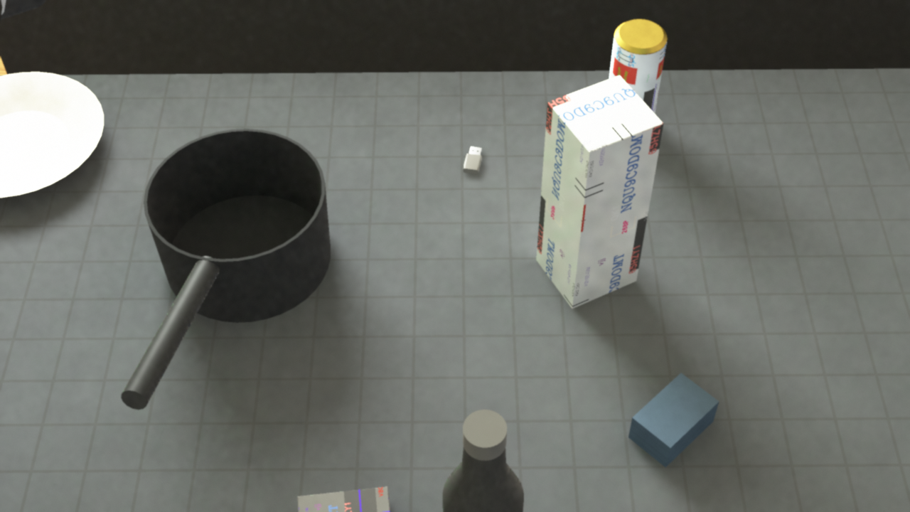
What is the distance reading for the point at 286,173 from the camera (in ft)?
4.064

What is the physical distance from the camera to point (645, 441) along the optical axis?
107.3 centimetres

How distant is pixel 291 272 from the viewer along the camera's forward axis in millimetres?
1146

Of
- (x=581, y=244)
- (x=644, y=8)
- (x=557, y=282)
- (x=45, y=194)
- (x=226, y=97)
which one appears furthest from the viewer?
(x=644, y=8)

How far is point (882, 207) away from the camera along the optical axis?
1265mm

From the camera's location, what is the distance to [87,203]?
50.20 inches

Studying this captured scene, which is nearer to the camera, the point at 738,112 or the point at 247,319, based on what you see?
the point at 247,319

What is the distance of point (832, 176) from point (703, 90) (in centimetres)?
17.8

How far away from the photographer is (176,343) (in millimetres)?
1030

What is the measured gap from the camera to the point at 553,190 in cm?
111.7

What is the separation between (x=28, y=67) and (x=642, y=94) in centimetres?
92.5

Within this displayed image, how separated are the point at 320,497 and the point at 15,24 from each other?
95.9 centimetres

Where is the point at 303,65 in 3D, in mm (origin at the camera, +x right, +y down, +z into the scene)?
(-213, -268, 1729)

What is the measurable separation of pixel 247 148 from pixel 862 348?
2.052 feet

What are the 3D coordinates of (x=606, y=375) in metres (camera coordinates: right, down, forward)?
(0.140, 0.110, 1.134)

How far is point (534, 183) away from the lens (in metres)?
1.290

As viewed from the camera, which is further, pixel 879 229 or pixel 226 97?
pixel 226 97
